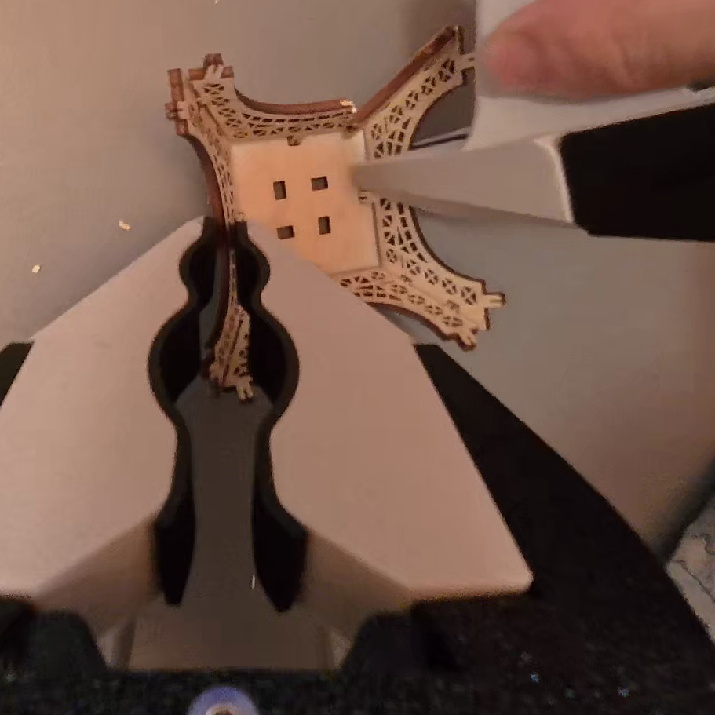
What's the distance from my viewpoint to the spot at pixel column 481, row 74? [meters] 0.115
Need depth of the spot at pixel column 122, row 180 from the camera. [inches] 5.5
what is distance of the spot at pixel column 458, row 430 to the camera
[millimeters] 88
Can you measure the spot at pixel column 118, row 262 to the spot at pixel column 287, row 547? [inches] 3.9
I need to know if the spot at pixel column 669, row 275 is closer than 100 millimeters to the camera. No.
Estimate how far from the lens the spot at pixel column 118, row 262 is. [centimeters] 14.5
